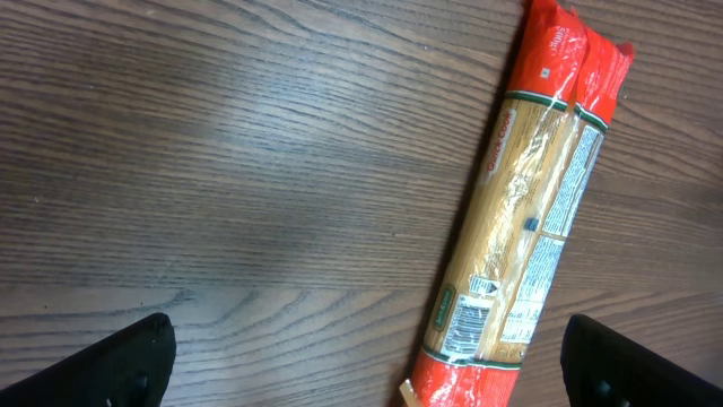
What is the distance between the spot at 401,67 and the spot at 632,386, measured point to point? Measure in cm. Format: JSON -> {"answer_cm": 19.0}
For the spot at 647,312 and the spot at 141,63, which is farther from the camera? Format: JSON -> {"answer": "spot at 647,312"}
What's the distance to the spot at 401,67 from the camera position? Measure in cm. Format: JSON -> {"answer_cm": 21.8}
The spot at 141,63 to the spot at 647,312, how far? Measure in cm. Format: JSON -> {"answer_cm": 47.4}
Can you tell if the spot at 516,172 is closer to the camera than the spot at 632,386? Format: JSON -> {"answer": false}
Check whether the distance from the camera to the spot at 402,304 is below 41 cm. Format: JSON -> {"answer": true}
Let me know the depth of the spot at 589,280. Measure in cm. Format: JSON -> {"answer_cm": 32.3}
